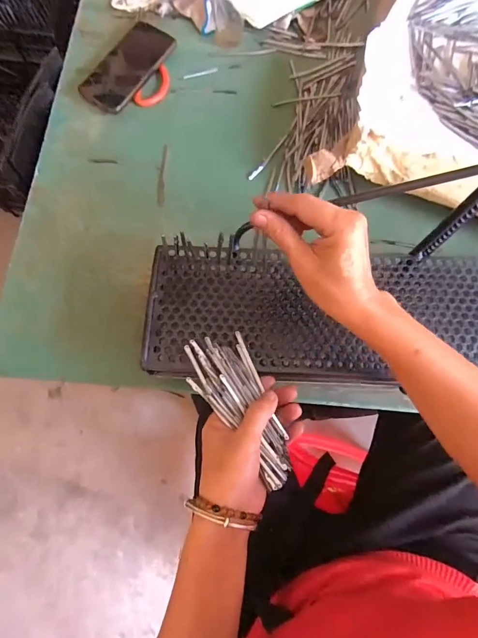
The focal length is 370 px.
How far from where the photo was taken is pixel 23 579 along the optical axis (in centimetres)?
94.3

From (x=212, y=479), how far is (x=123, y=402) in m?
0.78

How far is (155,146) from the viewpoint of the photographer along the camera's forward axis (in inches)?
21.81

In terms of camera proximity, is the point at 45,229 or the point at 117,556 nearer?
the point at 45,229

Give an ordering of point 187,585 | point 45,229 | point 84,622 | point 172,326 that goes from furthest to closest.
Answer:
point 84,622
point 45,229
point 172,326
point 187,585

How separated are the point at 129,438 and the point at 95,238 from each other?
69.3cm

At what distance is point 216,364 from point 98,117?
447mm

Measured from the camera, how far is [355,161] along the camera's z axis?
49.4 cm

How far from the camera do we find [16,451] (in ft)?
3.28

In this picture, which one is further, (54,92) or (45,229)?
(54,92)

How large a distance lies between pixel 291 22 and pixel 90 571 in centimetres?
127.2

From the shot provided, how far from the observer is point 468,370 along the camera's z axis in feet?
0.97

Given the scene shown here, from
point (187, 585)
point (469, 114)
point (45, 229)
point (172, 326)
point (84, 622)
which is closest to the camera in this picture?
point (187, 585)

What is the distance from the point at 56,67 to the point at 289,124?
1.237ft

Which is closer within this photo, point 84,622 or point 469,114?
point 469,114

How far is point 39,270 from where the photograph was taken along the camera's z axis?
480 mm

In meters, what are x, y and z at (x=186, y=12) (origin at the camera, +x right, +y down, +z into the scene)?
(-0.087, -0.511, 0.613)

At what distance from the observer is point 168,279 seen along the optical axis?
1.319ft

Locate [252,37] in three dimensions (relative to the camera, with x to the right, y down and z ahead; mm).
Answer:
(22, -468, 609)

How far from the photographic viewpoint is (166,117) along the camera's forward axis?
570 mm

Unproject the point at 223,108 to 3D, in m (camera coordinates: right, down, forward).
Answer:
(-0.024, -0.329, 0.573)

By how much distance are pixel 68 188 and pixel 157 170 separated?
0.420ft

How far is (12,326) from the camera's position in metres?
0.46
